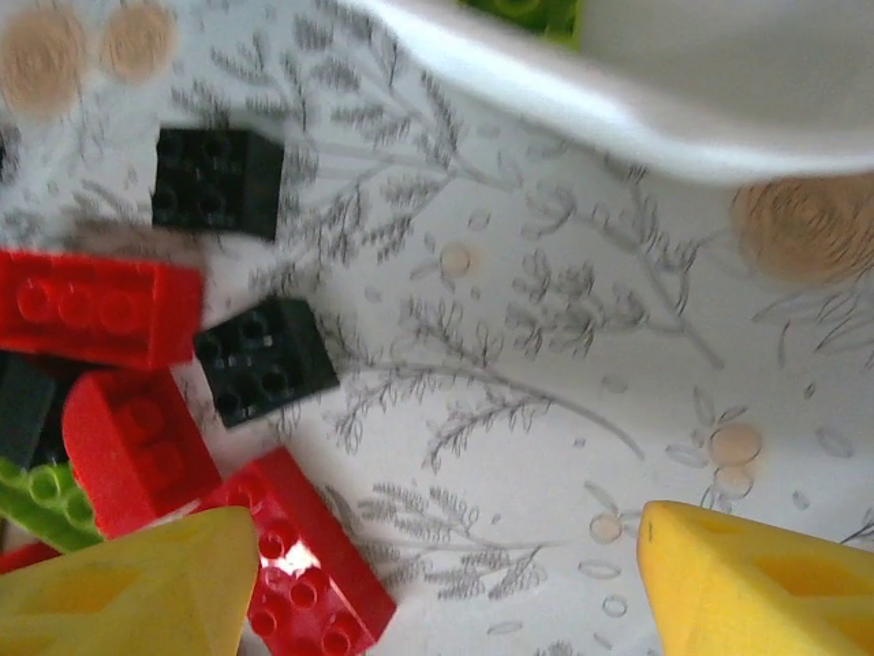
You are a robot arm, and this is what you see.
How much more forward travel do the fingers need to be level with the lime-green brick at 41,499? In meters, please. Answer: About 0.067m.
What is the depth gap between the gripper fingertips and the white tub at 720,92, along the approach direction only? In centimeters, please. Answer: About 8.5cm.
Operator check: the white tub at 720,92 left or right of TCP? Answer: Right.
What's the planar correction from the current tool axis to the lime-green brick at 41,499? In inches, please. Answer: 5.3in left, then 2.2in down.
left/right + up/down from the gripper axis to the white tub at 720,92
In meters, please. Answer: 0.075m right, then 0.069m up.
